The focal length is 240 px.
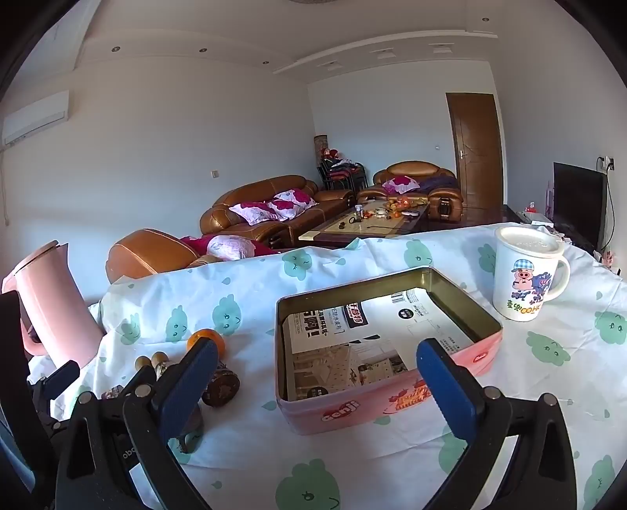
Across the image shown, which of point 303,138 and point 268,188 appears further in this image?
point 303,138

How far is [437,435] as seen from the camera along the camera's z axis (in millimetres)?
135

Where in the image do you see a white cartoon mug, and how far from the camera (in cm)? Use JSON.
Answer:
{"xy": [523, 275], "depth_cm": 19.1}

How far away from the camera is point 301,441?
15.7 cm

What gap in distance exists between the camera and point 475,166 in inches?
126.67

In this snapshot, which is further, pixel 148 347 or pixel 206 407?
pixel 148 347

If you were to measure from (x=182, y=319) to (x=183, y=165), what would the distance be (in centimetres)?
260.0

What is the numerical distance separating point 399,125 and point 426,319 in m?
4.371

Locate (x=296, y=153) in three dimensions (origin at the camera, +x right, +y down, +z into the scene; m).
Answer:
(-0.341, -2.015, 3.833)

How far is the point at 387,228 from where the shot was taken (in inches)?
64.84

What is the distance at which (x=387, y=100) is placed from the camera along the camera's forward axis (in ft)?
11.070

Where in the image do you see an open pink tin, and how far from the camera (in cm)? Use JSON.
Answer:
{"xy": [392, 396], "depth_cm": 15.5}

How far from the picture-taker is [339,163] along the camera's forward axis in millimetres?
3921

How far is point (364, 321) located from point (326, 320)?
4.6cm

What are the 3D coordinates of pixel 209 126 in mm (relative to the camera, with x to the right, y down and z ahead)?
(-1332, -1779, 2381)

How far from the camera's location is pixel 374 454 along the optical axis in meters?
0.135

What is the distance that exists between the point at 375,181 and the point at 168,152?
10.301 ft

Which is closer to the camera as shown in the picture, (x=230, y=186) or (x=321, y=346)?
(x=321, y=346)

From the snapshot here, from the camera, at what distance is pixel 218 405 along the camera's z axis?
7.44 inches
